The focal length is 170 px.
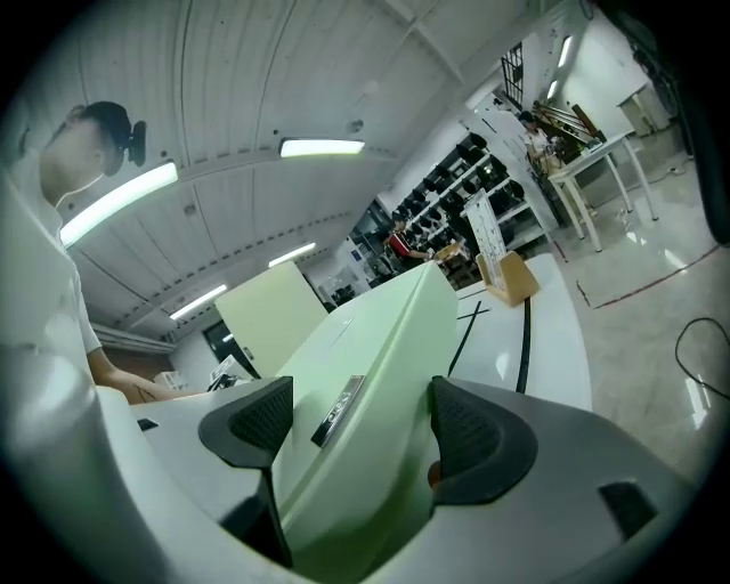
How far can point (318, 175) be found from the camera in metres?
2.473

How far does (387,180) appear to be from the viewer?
3544mm

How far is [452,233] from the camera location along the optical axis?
8.307 feet

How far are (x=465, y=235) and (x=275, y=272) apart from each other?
2465 millimetres

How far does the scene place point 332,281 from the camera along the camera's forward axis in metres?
5.355

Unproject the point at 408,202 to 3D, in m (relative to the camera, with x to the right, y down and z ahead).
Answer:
(0.838, -1.624, 2.779)

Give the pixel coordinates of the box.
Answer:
(366, 366)

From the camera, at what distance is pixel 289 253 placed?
3.535m

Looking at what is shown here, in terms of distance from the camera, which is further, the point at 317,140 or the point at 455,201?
the point at 455,201

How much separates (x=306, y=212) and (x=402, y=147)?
2401 millimetres

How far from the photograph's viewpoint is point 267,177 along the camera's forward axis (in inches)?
74.20

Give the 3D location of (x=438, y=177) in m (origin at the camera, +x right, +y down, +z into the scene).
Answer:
(1.224, -1.861, 2.302)

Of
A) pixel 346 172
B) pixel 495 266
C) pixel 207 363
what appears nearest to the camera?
pixel 495 266

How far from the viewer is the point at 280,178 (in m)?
2.045

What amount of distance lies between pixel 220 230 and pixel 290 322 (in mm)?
2751

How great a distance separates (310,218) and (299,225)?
11.48 inches

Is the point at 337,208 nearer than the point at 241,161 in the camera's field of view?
No

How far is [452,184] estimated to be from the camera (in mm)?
2151
